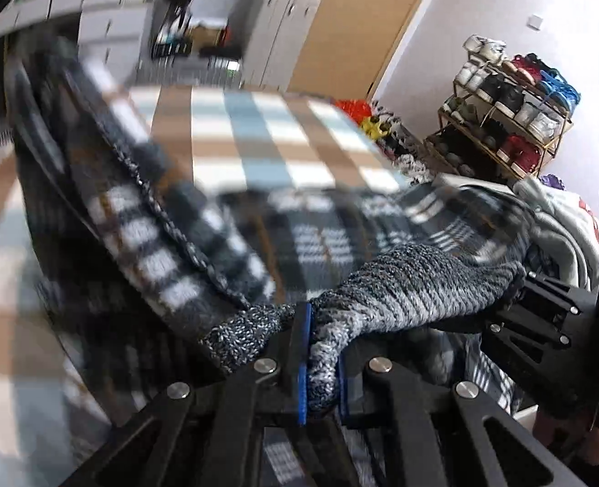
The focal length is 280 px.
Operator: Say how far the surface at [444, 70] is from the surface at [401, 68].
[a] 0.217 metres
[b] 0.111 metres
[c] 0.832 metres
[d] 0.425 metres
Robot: d
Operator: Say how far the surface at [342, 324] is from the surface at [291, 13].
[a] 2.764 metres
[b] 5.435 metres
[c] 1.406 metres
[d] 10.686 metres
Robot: c
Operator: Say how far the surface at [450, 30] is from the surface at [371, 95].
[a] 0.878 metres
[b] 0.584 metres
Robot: a
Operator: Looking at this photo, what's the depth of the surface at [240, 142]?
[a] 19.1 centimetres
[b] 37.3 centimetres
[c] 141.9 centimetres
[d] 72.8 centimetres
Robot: b
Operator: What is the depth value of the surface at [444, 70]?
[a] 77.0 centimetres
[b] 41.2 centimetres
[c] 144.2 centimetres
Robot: c
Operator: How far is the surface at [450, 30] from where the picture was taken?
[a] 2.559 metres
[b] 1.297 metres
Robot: b
